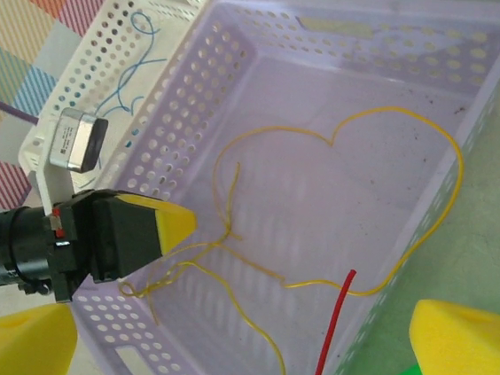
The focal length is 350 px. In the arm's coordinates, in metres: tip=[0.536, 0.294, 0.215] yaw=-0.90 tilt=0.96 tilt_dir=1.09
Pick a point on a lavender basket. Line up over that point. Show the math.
Lavender basket: at (249, 28)
Going straight down, the gripper lands at: (353, 324)
Gap right in the image ≈ -0.070 m
Gap up in the image ≈ 0.274 m
Image right, in the arm's axes = (cos(yaw), sin(yaw)) = (cos(-0.90), sin(-0.90)) = (0.622, -0.783)
Image up, in the arm's axes = (-sin(yaw), cos(yaw)) = (0.783, 0.622)
Move = gap right × image right + gap up × image up = -0.070 × (0.622, -0.783) + 0.274 × (0.783, 0.622) = (0.171, 0.225) m
New position = tip + move = (0.536, 0.294) + (0.171, 0.225) = (0.707, 0.519) m
Length of the move = √(0.171² + 0.225²) = 0.283 m
Lined up before the move (within 0.02 m)? 0.283 ≥ 0.02, so no
